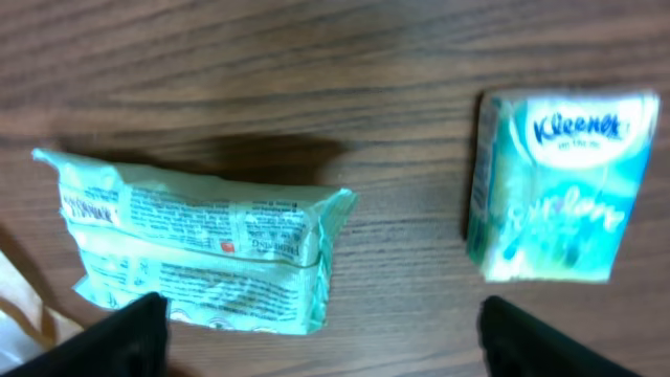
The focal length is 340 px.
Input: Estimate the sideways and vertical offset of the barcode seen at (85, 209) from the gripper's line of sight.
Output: Left: 3.9in and up: 0.2in.
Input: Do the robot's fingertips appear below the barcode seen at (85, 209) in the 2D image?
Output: Yes.
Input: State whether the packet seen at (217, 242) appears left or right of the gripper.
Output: Left.
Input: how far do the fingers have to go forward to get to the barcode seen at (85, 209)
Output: 1.9in.
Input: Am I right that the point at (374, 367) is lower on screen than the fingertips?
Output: Yes.
